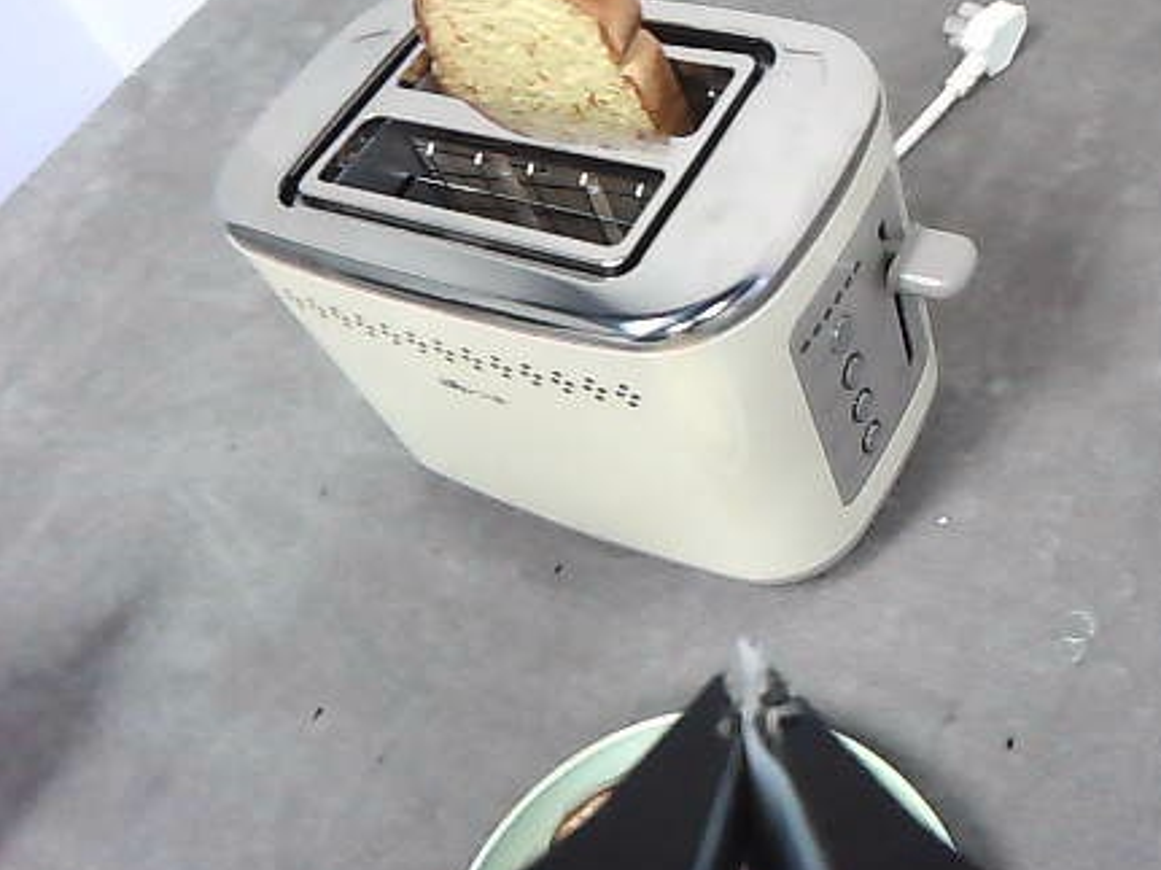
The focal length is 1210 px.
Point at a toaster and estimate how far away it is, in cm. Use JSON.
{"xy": [658, 346], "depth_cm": 38.3}
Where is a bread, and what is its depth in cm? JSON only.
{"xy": [532, 28], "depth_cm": 44.8}
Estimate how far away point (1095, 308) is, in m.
0.566
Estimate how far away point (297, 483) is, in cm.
62.7
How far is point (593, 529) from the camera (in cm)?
53.4
